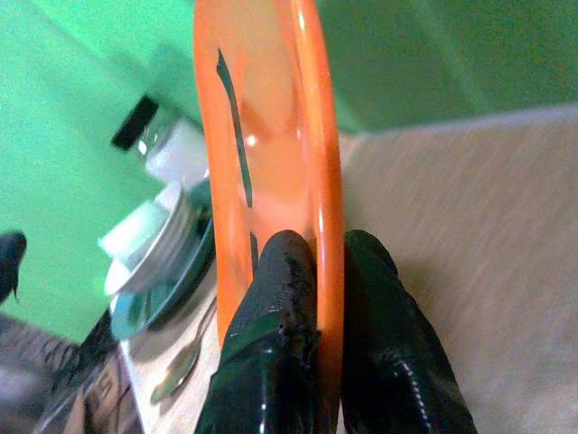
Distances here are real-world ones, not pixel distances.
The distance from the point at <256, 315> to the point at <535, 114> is 21.2 cm.
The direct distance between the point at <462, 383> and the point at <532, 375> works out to 2.8 cm.
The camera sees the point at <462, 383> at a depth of 15.8 cm.
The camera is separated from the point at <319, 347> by 6.1 cm.
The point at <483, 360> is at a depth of 15.7 cm.
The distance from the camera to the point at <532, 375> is 14.2 cm.
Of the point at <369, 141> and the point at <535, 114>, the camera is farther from the point at <369, 141>.
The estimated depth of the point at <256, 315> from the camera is 6.2 cm.
